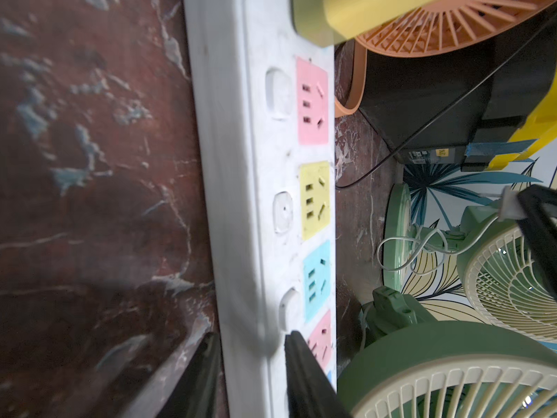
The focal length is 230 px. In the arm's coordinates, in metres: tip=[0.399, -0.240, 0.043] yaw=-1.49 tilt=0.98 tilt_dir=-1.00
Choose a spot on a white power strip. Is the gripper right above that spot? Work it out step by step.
White power strip: at (263, 74)
Going straight down, the gripper lands at: (251, 340)
Offset right in the picture ≈ -0.004 m
Offset up in the picture ≈ 0.094 m
Picture right, in the arm's axes = (cos(yaw), sin(yaw)) = (cos(-1.49), sin(-1.49)) = (0.081, -0.997)
Picture up, in the arm's axes = (-sin(yaw), cos(yaw)) = (0.997, 0.081)
Move = offset right * picture right + offset up * picture up = -0.004 * (0.081, -0.997) + 0.094 * (0.997, 0.081) = (0.093, 0.012) m
New position = tip + move = (0.399, -0.240) + (0.093, 0.012) = (0.492, -0.228) m
Distance to move = sqrt(0.093^2 + 0.012^2) = 0.094 m
Lined up (within 0.02 m)? 0.094 >= 0.02, so no
